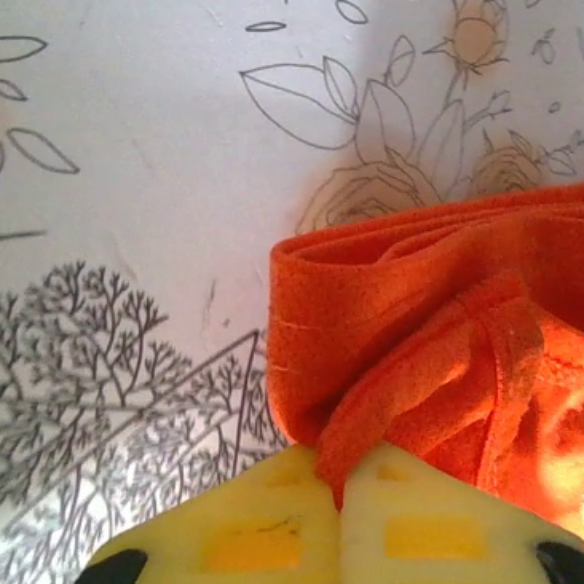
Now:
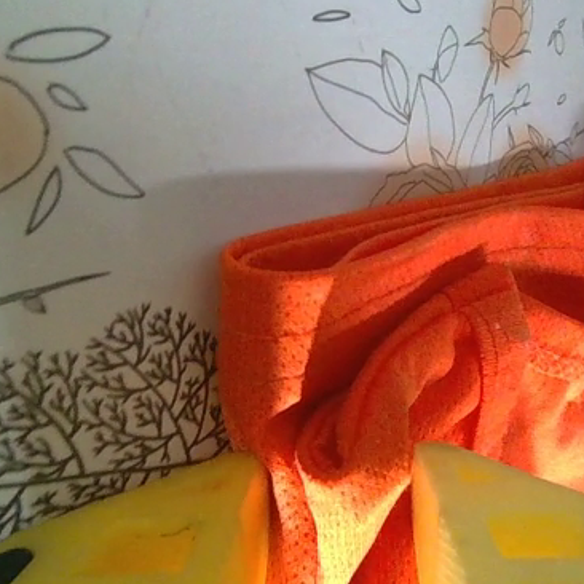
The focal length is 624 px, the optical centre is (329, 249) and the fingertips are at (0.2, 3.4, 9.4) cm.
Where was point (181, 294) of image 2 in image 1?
[111, 256]
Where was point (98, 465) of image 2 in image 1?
[34, 394]
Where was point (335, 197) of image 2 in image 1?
[275, 186]
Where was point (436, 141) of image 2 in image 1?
[392, 141]
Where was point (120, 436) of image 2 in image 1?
[56, 373]
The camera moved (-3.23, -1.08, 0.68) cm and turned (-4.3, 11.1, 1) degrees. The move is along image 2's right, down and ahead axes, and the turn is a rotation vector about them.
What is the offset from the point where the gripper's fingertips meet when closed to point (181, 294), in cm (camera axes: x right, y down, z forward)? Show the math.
Same point in image 1: (111, 256)
Lens distortion: small
With the camera's turn undone = (111, 256) rotated by (4.3, -11.1, -1) degrees = (-37, 213)
Shift in x = -37 − 181 = -218 px
Pixels from centre = -37 − 329 = -366 px
Depth = (focal length × move right − pixels from centre × move ahead) / shift = (624 × (-3.23) − (-366) × 0.68) / (-218) = (-2015.52 − (-248.88)) / (-218) = -1766.64 / (-218) = 8.1 cm
Right of the camera = (x − centre x) × depth / focal length = (181 − 329) × 8.1 / 624 = -1.9 cm
Down from the camera = (y − centre y) × depth / focal length = (294 − 249) × 8.1 / 624 = 0.6 cm
Offset = (right, down, depth) − fingertips = (-1.9, 0.6, 8.1) − (0.2, 3.4, 9.4) = (-2.1, -2.8, -1.3) cm
Between the fingers? no
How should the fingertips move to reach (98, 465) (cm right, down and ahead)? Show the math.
Same point in image 1: (34, 394)
Lens distortion: small
With the camera's turn undone = (34, 394) rotated by (4.3, -11.1, -1) degrees = (-122, 366)
Shift in x = -122 − 98 = -220 px
Pixels from centre = -122 − 329 = -451 px
Depth = (focal length × move right − pixels from centre × move ahead) / shift = (624 × (-3.23) − (-451) × 0.68) / (-220) = (-2015.52 − (-306.68)) / (-220) = -1708.84 / (-220) = 7.8 cm
Right of the camera = (x − centre x) × depth / focal length = (98 − 329) × 7.8 / 624 = -2.9 cm
Down from the camera = (y − centre y) × depth / focal length = (465 − 249) × 7.8 / 624 = 2.7 cm
Offset = (right, down, depth) − fingertips = (-2.9, 2.7, 7.8) − (0.2, 3.4, 9.4) = (-3.1, -0.7, -1.6) cm
Between the fingers? maybe
